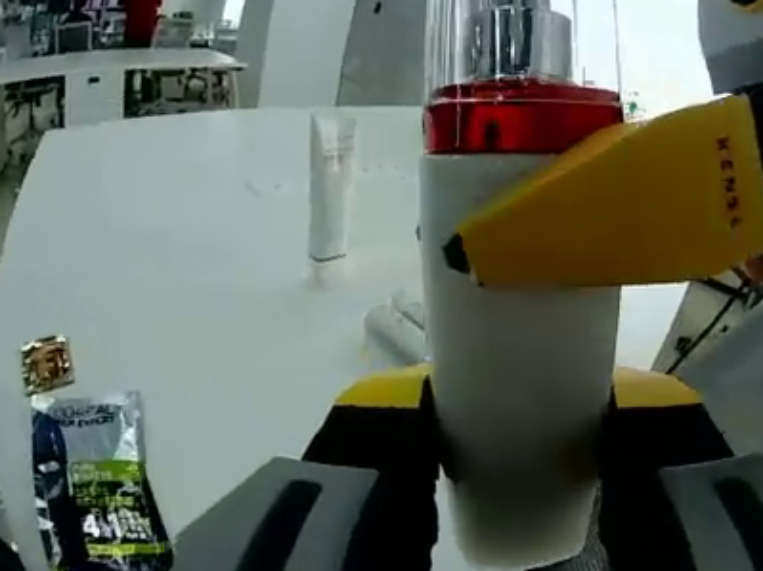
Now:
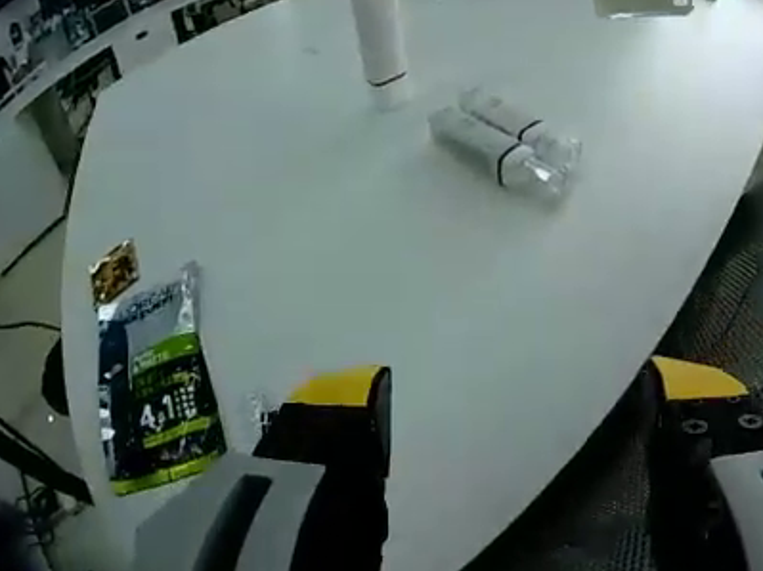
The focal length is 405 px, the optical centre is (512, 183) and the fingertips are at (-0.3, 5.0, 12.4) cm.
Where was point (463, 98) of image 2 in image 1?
[398, 296]
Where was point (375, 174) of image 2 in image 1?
[313, 354]
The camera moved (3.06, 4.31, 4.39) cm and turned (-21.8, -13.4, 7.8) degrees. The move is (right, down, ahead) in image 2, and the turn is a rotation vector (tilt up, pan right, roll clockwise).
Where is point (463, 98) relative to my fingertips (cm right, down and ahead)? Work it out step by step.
Same point in image 1: (398, 296)
Lens distortion: too large to triangulate
Depth by eye ≈ 35.6 cm
Right of the camera ≈ -4.4 cm
Down from the camera ≈ -7.7 cm
Offset = (right, down, depth) - fingertips = (-4.4, -7.7, 35.6) - (-0.3, 5.0, 12.4) = (-4.1, -12.7, 23.2) cm
Between the fingers? no
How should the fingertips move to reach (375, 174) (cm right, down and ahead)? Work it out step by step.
Same point in image 1: (313, 354)
Lens distortion: too large to triangulate
Depth by eye ≈ 31.6 cm
Right of the camera ≈ -11.1 cm
Down from the camera ≈ -0.8 cm
Offset = (right, down, depth) - fingertips = (-11.1, -0.8, 31.6) - (-0.3, 5.0, 12.4) = (-10.8, -5.8, 19.2) cm
Between the fingers? no
